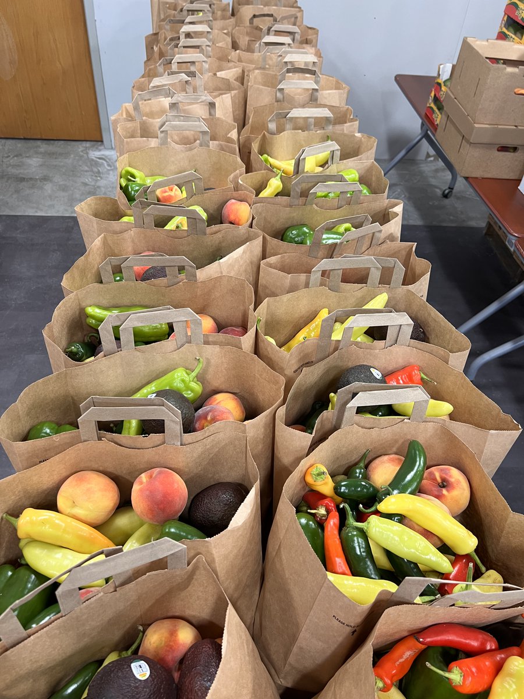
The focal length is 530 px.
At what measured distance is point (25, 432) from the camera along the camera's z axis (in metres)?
0.98

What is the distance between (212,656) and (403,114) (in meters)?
4.29

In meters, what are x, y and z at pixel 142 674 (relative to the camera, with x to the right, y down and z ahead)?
(-0.16, 0.42, 0.68)

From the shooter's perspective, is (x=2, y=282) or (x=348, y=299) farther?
(x=2, y=282)

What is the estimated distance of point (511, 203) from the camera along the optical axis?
7.07ft

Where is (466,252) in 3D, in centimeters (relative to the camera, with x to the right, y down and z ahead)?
(130, -61, 333)

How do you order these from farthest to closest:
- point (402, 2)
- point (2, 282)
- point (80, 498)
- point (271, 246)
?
point (402, 2) > point (2, 282) > point (271, 246) > point (80, 498)

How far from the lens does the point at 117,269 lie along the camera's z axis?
142 centimetres

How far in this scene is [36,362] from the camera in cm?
239

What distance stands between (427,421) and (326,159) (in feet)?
4.10

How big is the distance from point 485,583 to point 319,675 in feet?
1.11

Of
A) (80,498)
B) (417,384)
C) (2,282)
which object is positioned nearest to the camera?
(80,498)

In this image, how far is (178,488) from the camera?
2.90ft

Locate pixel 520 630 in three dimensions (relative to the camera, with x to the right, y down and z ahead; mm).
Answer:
(376, 409, 766)

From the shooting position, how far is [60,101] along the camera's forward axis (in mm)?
4070

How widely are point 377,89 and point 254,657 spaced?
13.7 ft

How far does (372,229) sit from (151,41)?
2.13m

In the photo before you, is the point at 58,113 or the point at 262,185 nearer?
the point at 262,185

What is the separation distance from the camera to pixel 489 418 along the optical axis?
1.02 metres

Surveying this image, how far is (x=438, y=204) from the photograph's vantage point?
380 centimetres

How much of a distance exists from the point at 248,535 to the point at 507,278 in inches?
111

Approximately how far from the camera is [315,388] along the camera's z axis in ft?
3.69

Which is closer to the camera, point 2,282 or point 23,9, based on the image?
point 2,282
